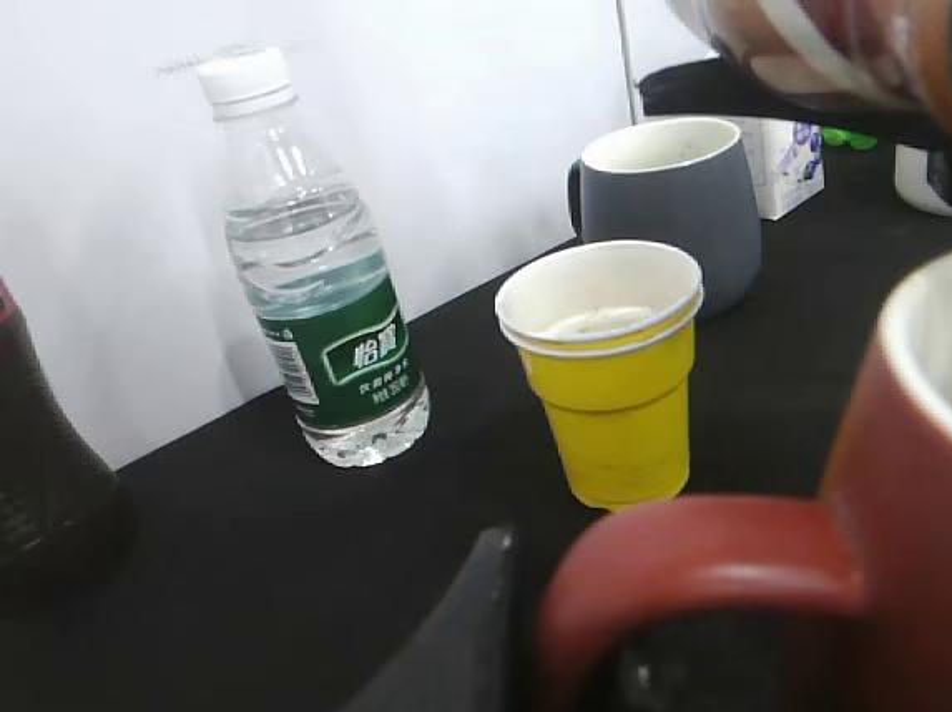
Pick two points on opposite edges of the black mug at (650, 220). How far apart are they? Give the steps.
True span: about 9.0 cm
Edges: (581, 227), (756, 211)
Apparent span = sqrt((756 - 581)^2 + (227 - 211)^2) = 176 px
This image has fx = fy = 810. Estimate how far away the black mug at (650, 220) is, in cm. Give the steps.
Distance = focal length * true span / apparent span = 810 * 9.0 / 176 = 41.4 cm
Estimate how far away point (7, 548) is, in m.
0.311
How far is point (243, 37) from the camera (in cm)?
39.6
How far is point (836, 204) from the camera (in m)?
0.515
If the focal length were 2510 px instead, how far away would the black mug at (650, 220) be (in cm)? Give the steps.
Distance = focal length * true span / apparent span = 2510 * 9.0 / 176 = 128.4 cm
